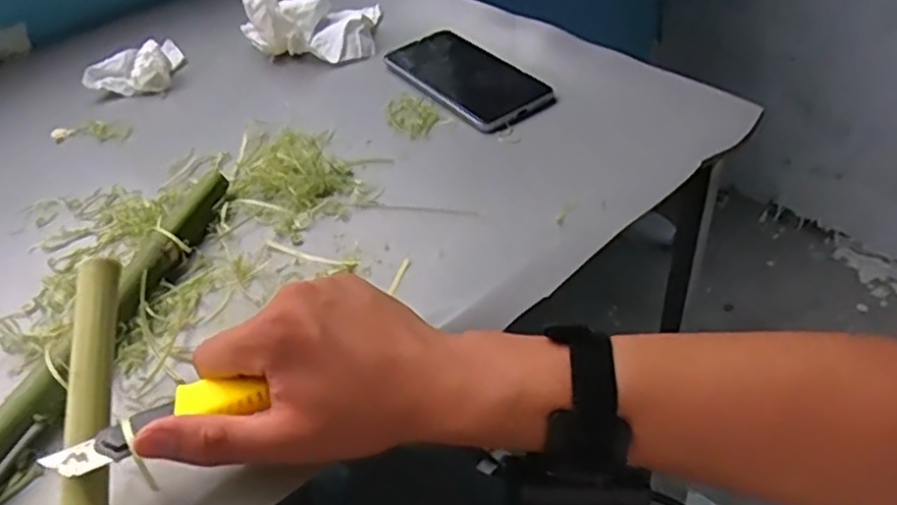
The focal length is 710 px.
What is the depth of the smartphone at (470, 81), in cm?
60.8
